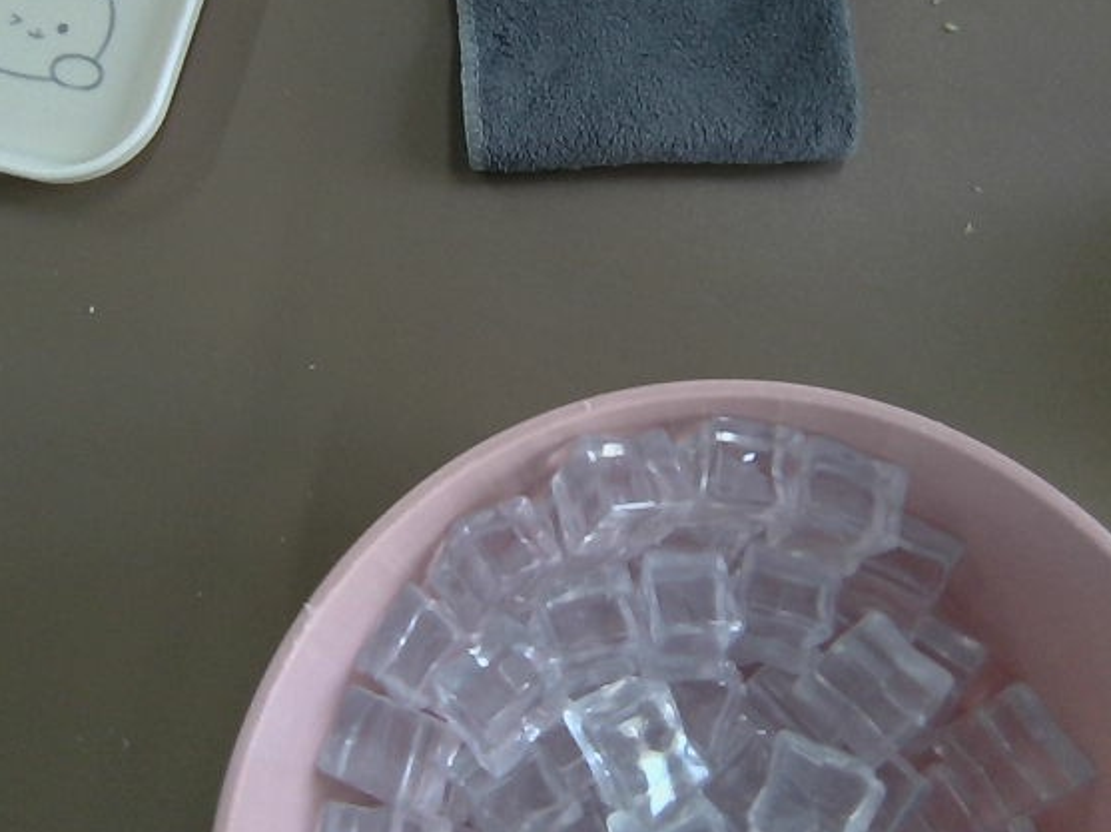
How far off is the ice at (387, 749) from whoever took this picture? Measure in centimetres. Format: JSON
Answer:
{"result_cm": 20.9}
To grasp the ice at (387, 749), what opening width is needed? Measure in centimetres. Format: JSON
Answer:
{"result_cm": 2.9}
